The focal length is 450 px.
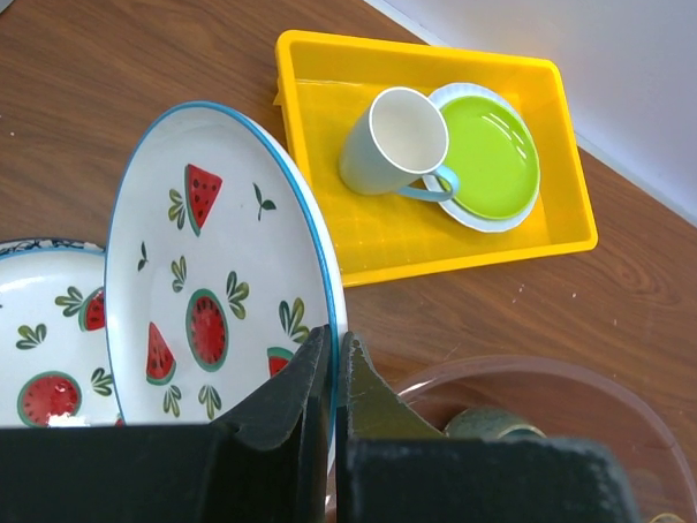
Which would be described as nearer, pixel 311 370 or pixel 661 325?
pixel 311 370

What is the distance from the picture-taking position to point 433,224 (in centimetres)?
52.0

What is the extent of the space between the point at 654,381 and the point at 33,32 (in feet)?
2.76

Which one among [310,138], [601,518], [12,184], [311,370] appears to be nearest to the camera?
[601,518]

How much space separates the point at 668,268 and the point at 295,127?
0.64 metres

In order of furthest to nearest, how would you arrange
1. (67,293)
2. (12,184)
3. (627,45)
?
(627,45) → (12,184) → (67,293)

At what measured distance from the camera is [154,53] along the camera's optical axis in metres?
0.43

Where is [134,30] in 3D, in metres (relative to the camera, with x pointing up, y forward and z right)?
(0.217, 0.428, -0.202)

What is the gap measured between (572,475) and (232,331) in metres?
0.17

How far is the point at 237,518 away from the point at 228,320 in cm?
15.5

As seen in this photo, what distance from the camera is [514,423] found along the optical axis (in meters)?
0.42

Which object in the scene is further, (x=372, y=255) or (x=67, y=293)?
(x=372, y=255)

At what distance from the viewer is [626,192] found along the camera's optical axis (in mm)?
678

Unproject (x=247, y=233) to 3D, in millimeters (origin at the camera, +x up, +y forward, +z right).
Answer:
(11, 177, -40)

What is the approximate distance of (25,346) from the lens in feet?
1.08

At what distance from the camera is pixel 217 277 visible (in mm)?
195

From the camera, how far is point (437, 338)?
50.1 cm

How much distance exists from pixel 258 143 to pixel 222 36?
0.37 m

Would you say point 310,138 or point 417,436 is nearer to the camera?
point 417,436

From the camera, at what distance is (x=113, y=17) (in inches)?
16.61

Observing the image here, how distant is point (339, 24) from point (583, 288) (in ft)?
1.52

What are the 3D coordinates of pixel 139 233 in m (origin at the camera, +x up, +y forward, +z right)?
(0.014, 0.231, -0.106)

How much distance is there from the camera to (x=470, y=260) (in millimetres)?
459
